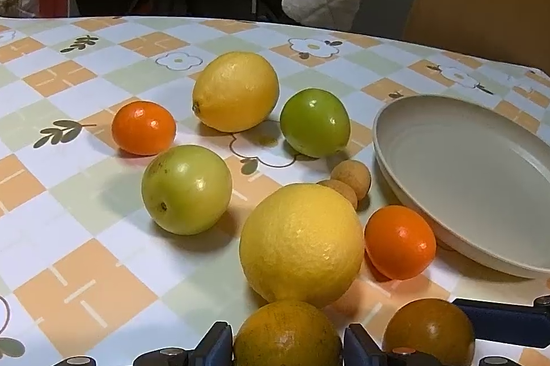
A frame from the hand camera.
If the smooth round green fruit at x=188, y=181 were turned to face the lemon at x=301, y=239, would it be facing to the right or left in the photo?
Right
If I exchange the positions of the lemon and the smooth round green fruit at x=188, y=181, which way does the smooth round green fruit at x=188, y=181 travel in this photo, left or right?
Right
